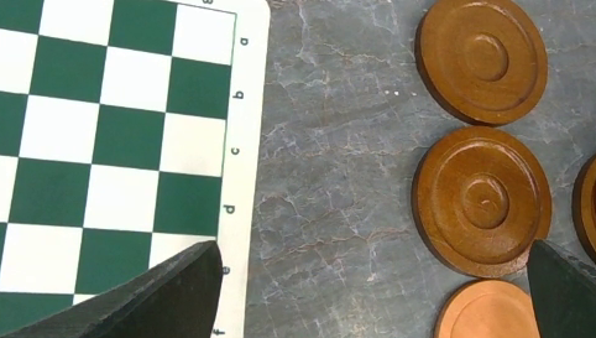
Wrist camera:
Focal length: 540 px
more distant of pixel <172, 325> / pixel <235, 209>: pixel <235, 209>
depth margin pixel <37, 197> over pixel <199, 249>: 18 cm
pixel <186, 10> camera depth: 36 cm
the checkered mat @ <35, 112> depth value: 33 cm
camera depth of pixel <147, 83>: 35 cm
